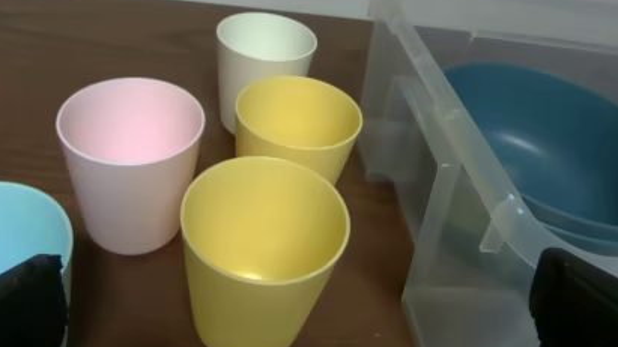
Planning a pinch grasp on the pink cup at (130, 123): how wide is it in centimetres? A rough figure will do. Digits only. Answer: 6
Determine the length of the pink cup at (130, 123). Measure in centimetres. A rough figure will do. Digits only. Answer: 10
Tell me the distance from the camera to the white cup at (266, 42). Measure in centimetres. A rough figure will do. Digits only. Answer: 39
